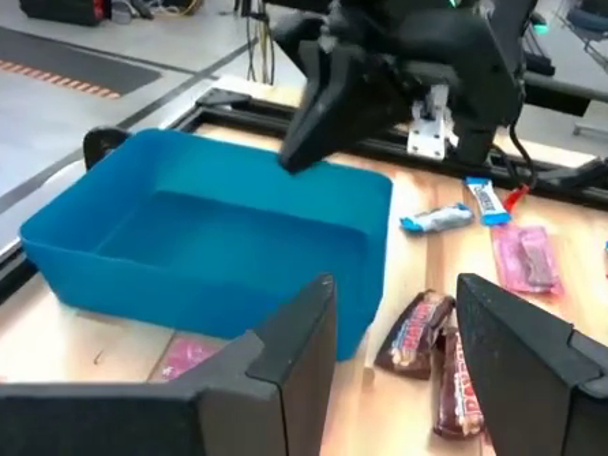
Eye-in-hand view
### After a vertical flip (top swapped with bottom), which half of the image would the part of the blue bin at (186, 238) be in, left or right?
left

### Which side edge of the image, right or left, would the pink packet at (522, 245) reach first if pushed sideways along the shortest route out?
right

